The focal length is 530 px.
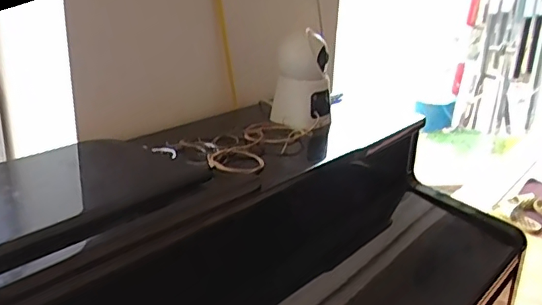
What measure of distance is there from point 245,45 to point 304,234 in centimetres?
38.8

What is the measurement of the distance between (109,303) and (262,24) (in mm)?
711

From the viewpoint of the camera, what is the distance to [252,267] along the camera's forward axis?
3.726 ft

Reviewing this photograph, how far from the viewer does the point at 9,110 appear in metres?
0.74

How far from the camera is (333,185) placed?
0.96 metres

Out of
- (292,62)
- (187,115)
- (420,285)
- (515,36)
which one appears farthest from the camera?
(515,36)

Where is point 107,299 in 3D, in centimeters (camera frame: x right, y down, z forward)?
(-36.1, 32.7, 118.2)

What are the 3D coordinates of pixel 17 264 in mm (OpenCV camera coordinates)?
(-271, 120, 572)

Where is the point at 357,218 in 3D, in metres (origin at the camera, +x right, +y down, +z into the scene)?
(0.156, 0.119, 0.961)

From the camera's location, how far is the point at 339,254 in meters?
1.02

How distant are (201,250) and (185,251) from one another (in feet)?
0.13

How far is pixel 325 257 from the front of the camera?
1046 millimetres

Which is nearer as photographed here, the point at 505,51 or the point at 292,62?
the point at 292,62

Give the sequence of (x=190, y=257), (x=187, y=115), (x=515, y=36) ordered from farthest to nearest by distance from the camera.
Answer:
(x=515, y=36) → (x=190, y=257) → (x=187, y=115)

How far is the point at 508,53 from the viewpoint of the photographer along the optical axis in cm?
210.5

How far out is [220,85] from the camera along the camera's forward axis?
31.98 inches

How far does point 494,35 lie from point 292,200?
160.9 cm

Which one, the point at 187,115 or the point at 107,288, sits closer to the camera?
the point at 187,115

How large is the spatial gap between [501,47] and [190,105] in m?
1.61

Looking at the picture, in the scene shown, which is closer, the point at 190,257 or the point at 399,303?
the point at 399,303

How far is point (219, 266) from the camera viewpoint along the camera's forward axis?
1160mm

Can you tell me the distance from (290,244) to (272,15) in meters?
0.46

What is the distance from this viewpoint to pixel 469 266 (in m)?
0.82
